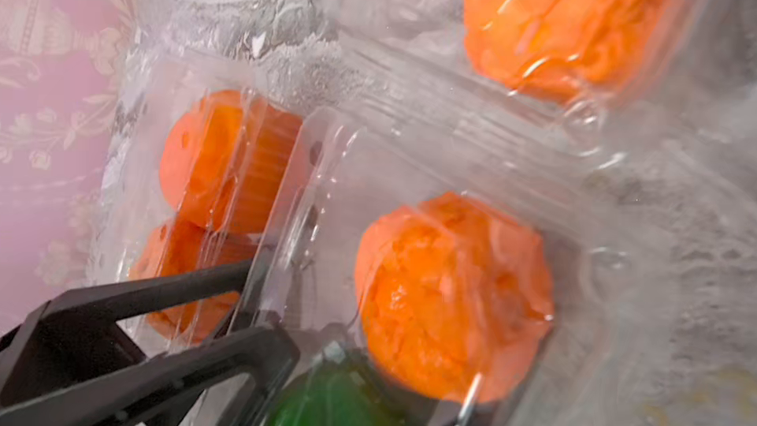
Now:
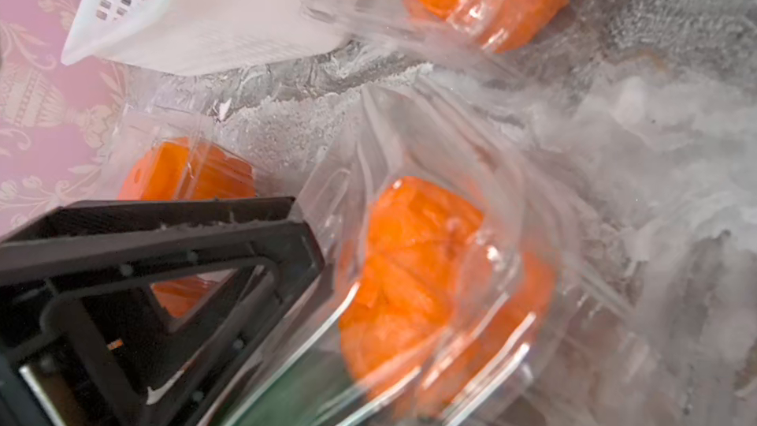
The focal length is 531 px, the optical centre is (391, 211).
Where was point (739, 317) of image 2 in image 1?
out of view
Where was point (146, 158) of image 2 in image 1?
[192, 119]
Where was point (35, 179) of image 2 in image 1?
[50, 112]
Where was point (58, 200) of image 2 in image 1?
[76, 134]
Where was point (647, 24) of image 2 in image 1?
out of view
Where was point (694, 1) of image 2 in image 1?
out of view
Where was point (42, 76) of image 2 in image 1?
out of view
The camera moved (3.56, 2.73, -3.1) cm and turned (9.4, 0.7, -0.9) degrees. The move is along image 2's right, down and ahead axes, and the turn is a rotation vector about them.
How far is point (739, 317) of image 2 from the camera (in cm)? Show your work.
In image 1: out of view, so can't triangulate
Estimated depth ~ 13.1 cm
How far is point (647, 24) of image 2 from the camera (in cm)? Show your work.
In image 1: out of view, so can't triangulate
Estimated depth ~ 17.4 cm
